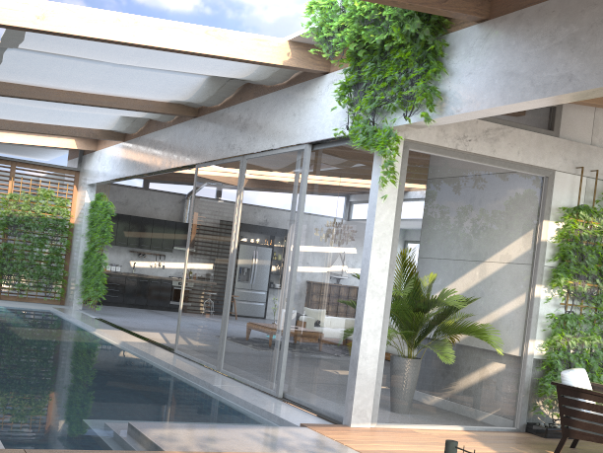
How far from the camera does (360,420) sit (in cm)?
782

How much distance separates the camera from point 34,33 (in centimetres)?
868

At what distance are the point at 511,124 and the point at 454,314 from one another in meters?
1.93

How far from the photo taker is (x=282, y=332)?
30.7 ft

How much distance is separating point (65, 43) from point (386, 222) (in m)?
3.76

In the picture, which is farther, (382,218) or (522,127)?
(522,127)

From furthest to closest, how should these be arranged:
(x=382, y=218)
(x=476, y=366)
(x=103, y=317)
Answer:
(x=103, y=317), (x=476, y=366), (x=382, y=218)

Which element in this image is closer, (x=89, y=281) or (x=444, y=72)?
(x=444, y=72)

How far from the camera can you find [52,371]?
972 centimetres

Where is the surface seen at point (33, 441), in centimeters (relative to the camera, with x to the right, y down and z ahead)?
(-191, 153, 617)

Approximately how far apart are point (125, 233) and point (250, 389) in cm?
1295

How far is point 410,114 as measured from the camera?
7359 millimetres

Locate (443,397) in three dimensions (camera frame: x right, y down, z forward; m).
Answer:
(1.36, 1.63, 8.29)

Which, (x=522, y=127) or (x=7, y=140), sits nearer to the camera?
(x=522, y=127)

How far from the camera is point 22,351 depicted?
11.2 meters

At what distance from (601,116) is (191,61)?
4.35m

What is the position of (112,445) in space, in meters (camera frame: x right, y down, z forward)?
(-1.38, 1.60, 6.34)

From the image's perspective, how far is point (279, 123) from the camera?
10109 millimetres

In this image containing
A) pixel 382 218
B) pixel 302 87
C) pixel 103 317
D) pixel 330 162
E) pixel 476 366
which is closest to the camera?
pixel 382 218

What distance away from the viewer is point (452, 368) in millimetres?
8326

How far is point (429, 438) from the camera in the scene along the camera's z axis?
764 cm

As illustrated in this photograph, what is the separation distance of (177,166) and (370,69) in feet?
19.5

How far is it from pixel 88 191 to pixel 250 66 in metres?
10.5
